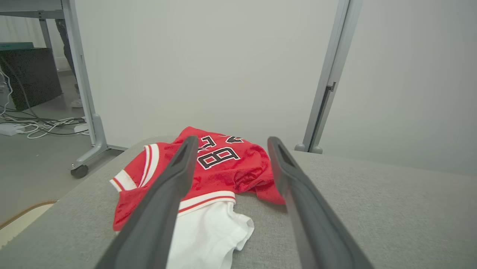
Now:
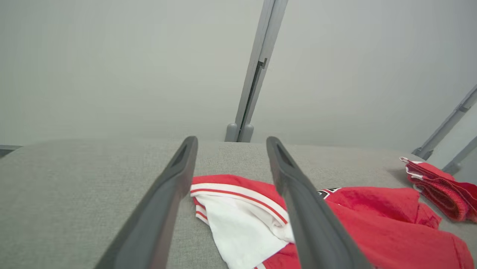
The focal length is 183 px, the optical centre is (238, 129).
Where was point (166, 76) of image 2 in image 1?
[246, 100]
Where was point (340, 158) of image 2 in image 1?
[422, 174]
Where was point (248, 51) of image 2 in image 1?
[316, 77]
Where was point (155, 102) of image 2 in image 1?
[235, 122]
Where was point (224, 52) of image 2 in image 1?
[294, 79]
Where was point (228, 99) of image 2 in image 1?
[297, 120]
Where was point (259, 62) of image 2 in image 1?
[328, 87]
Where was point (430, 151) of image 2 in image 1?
out of view
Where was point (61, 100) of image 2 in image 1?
[171, 117]
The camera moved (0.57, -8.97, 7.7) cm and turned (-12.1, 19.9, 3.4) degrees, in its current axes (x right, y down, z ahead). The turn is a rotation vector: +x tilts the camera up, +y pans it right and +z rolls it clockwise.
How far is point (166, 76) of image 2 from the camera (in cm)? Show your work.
Same point in image 1: (246, 100)
Lens distortion: small
Corrected for the turn = (246, 100) rotated by (12.1, -19.9, -3.4) degrees = (176, 57)
Disparity in y = 57 - 76 = -19 px
Pixels from centre = 57 - 129 = -72 px
Depth = (focal length * move down - pixels from centre * move ahead) / disparity = (183 * (-8.97) - (-72) * 7.7) / (-19) = (-1641.51 - (-554.4)) / (-19) = -1087.11 / (-19) = 57.2 cm
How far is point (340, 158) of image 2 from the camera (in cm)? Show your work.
Same point in image 1: (422, 174)
Lens distortion: too large to triangulate
Depth: about 46.3 cm
